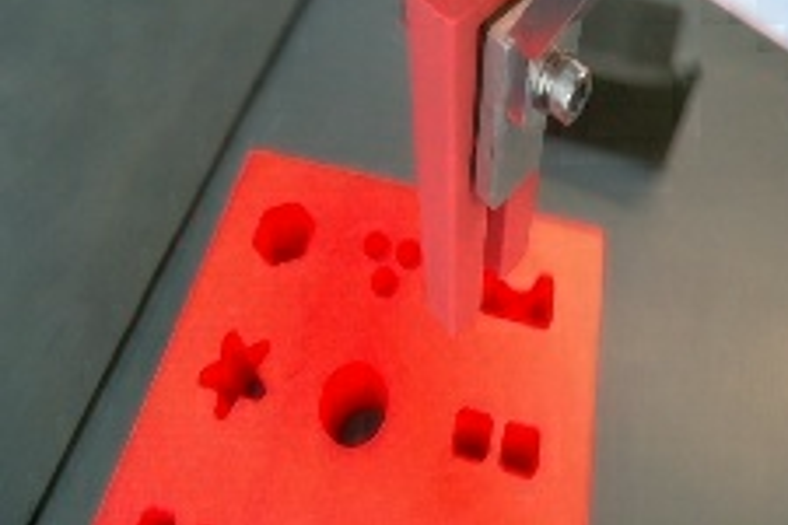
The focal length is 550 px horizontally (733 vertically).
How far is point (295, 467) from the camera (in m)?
0.272
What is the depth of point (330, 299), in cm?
31.2
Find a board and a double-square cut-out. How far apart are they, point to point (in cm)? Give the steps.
Board: at (211, 505), depth ≈ 26.4 cm
Double-square cut-out: at (495, 442), depth ≈ 27.7 cm
Difference in the image plane ≈ 14.0 cm
Depth difference = 27.7 - 26.4 = 1.3 cm
Distance = √(difference in the image plane² + depth difference²) = √(14.0² + 1.3²) = 14.1 cm
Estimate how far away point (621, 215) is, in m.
0.399
